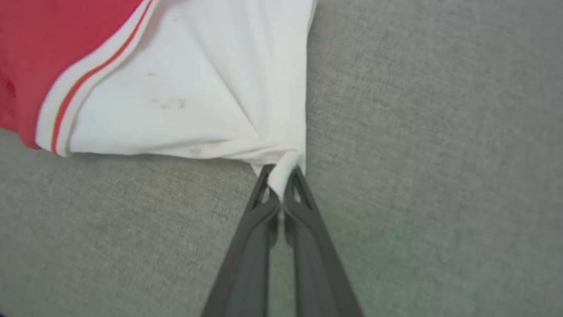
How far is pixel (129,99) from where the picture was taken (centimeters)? ~12.1 centimeters
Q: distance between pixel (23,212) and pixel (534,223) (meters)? ~0.231 meters
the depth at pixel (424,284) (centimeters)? ~10.7 centimeters
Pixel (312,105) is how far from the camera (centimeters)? ~12.4 centimeters
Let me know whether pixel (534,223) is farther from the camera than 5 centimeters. yes
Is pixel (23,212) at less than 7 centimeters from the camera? no
